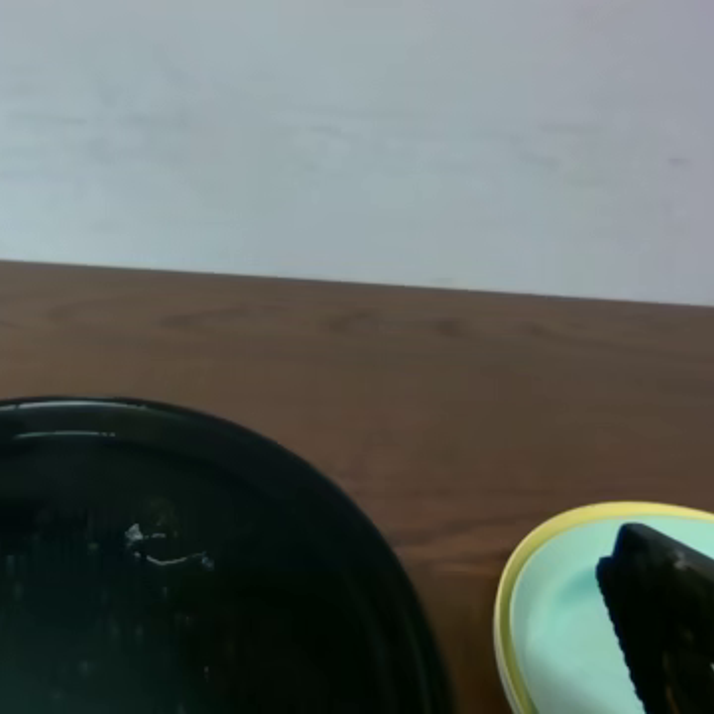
The distance from the camera to the yellow plate at [623, 508] comes out to 31 cm.
The distance from the camera to the pale mint plate at [566, 647] comes out to 27 cm.
The arm's lateral step to align the jaws with the yellow plate at [623, 508] is 17 cm to the right.
From the wrist cam's viewpoint, getting the tool on the pale mint plate at [566, 647] means going down.
For the fingers to line up with the pale mint plate at [566, 647], the hand should shift 13 cm to the right.
